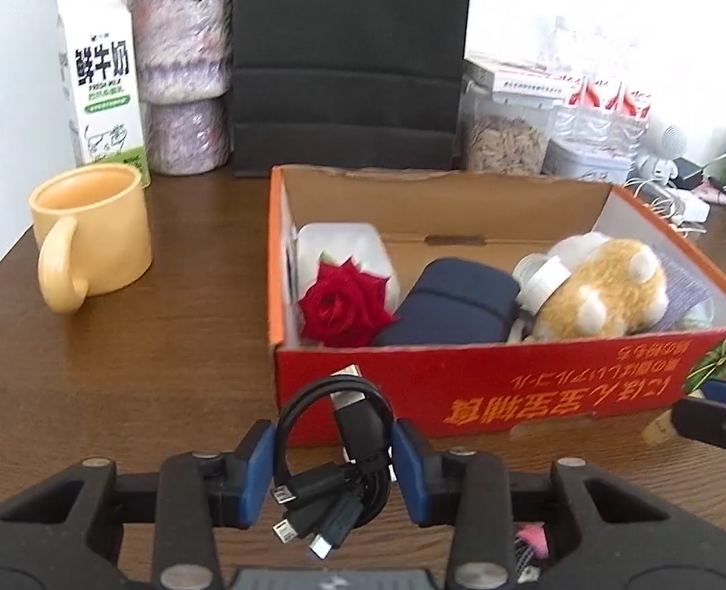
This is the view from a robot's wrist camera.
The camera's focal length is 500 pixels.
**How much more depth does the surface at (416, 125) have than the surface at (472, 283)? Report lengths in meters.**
0.219 meters

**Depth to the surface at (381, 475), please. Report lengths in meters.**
0.132 meters

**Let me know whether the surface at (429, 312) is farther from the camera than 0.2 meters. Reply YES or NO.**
YES

